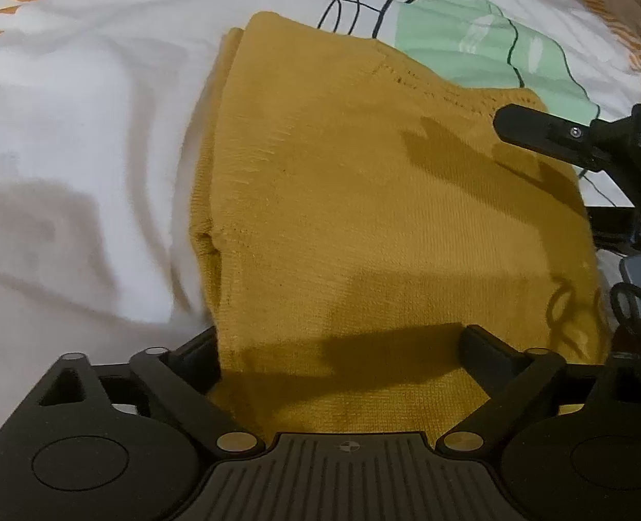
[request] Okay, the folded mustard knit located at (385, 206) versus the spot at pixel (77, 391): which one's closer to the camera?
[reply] The spot at pixel (77, 391)
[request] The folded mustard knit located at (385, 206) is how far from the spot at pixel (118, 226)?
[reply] Approx. 10.3 cm
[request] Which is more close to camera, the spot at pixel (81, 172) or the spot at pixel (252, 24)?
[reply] The spot at pixel (81, 172)
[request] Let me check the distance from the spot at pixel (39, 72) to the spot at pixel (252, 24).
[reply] Approx. 11.9 cm
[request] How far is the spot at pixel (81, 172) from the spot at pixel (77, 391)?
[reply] Approx. 9.4 cm
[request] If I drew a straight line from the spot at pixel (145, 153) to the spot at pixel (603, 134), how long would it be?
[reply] Approx. 18.0 cm
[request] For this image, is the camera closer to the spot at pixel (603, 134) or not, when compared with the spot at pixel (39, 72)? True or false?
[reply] True
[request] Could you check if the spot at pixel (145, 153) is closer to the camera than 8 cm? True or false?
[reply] False
